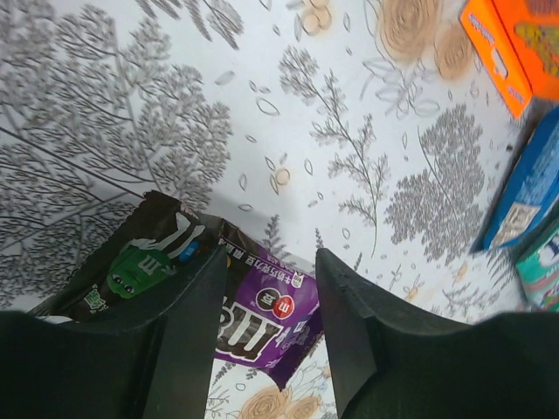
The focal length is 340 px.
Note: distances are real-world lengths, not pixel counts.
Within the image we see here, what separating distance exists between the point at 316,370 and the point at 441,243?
127mm

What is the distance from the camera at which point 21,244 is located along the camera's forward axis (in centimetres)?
11.3

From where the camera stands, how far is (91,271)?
11.8 cm

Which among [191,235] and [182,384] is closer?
[182,384]

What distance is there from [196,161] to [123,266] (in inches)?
1.83

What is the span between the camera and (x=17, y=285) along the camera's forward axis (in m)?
0.117

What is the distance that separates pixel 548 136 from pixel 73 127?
0.277 m

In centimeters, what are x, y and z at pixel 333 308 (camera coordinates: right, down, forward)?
(1.9, 3.0, 10.6)

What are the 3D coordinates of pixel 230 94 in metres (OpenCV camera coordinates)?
(-0.016, -0.044, 0.127)

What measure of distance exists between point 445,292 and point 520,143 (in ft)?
0.421

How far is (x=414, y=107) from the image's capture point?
0.581ft

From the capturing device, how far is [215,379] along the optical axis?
0.187m

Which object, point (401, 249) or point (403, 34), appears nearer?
point (403, 34)

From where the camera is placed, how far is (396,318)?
7.3 centimetres

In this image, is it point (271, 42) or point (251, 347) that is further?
point (251, 347)

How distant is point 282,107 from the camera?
140mm

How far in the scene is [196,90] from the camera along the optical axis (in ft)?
0.395

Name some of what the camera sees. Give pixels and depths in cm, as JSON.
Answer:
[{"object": "purple pouch", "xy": [262, 319], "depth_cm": 15.9}]
